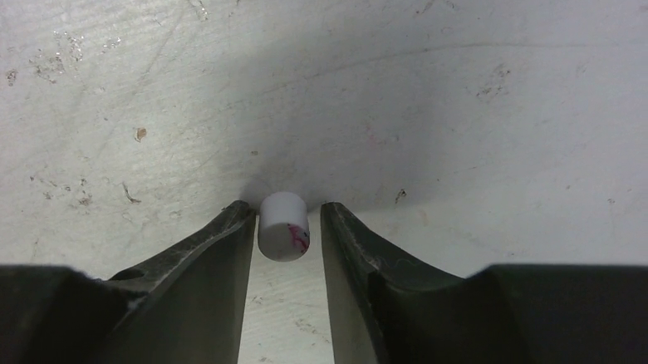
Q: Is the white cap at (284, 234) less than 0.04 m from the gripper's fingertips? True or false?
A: True.
